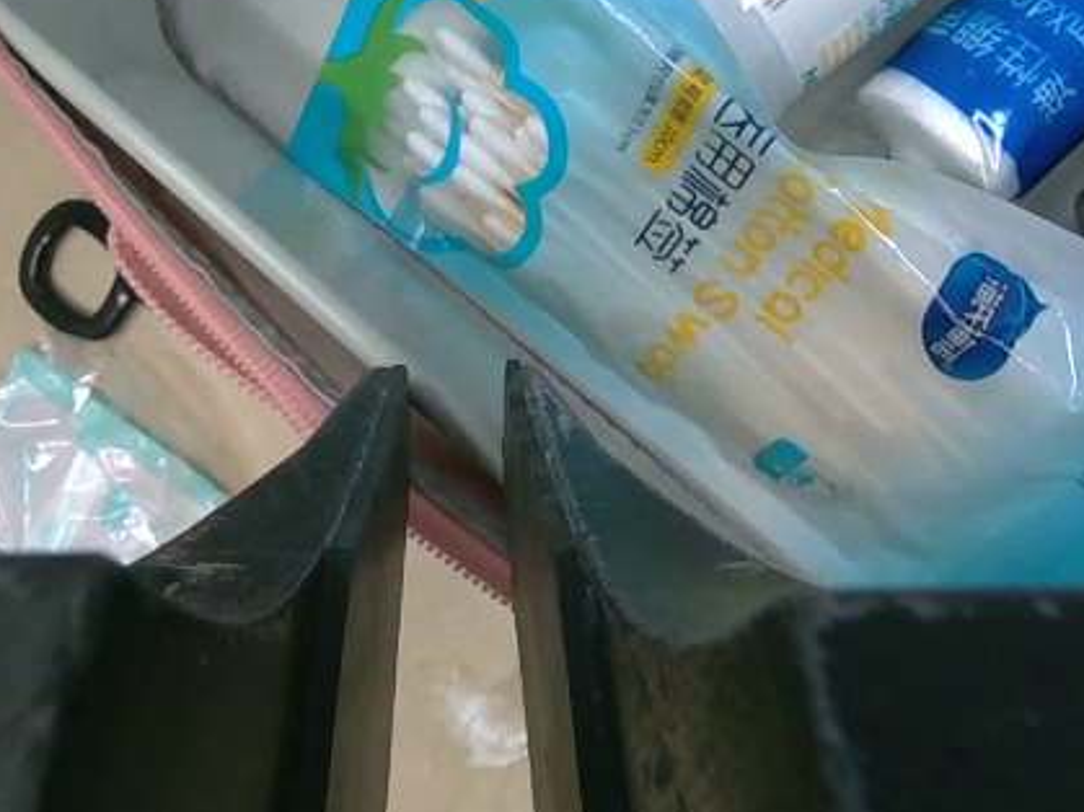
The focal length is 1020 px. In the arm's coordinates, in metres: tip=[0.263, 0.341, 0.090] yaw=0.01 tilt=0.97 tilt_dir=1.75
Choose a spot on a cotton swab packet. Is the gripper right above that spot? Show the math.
Cotton swab packet: at (937, 391)
Spot straight below the gripper: (456, 389)
Error right in the picture ≈ 0.073 m
Error up in the picture ≈ -0.002 m
Picture right, in the arm's axes = (cos(yaw), sin(yaw)) = (cos(0.01), sin(0.01)) = (1.000, 0.010)
Picture up, in the arm's axes = (-sin(yaw), cos(yaw)) = (-0.010, 1.000)
Move = error right · picture right + error up · picture up = 0.073 · (1.000, 0.010) + (-0.002) · (-0.010, 1.000) = (0.073, -0.001) m
New position = tip + move = (0.263, 0.341) + (0.073, -0.001) = (0.336, 0.340) m
Length of the move = √(0.073² + (-0.001)²) = 0.073 m
Lined up (within 0.02 m)? 0.073 ≥ 0.02, so no
